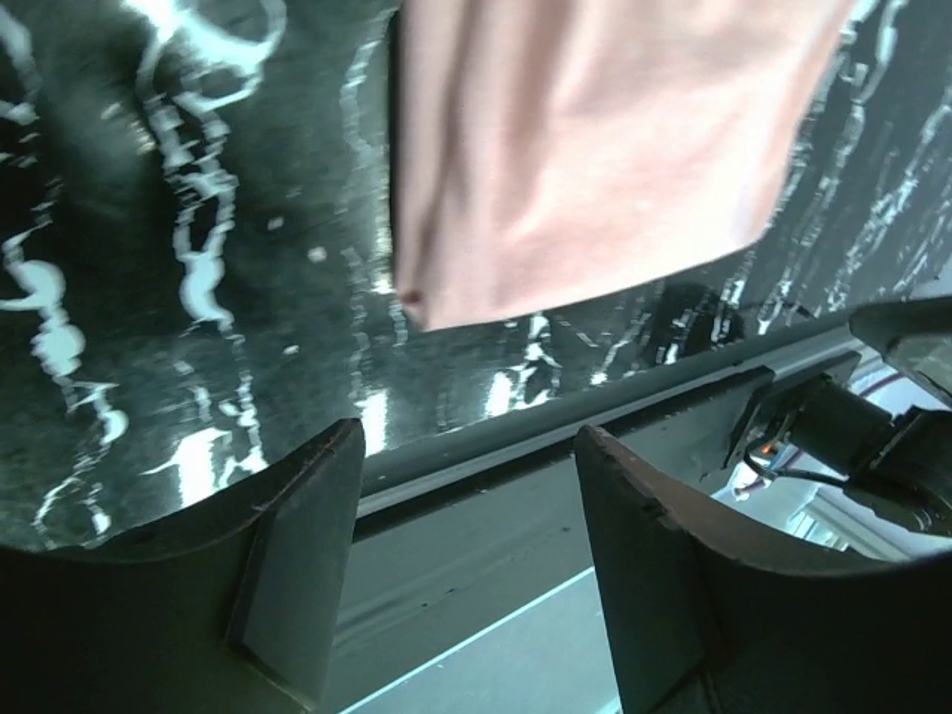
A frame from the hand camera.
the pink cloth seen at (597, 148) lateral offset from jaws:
Right: 1.5 in.
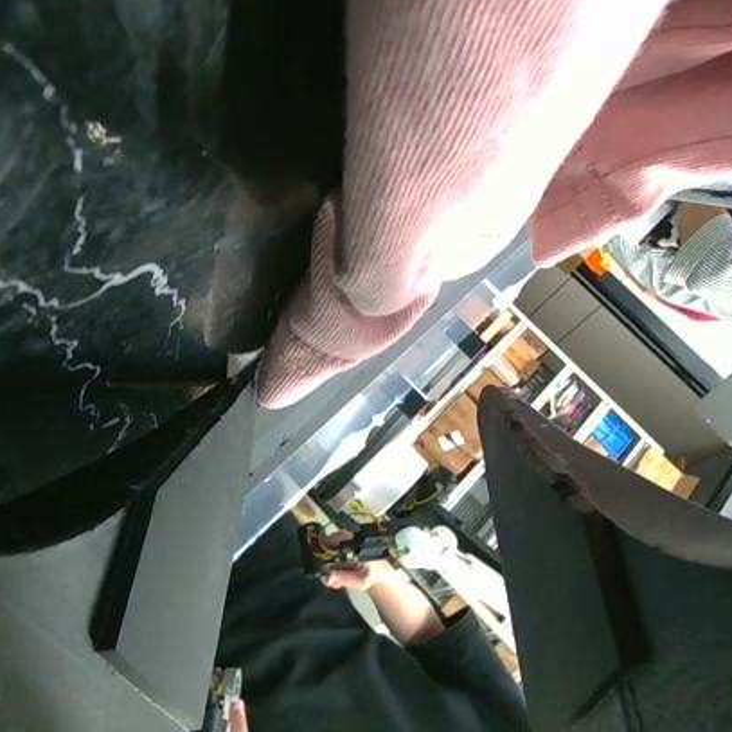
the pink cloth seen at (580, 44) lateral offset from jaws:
Right: 0.8 in.
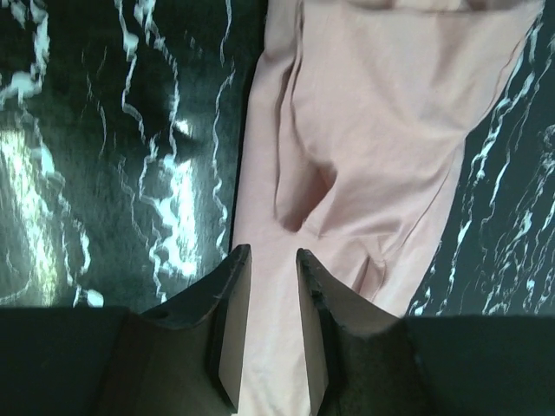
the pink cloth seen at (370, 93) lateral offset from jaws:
Right: 2.6 in.
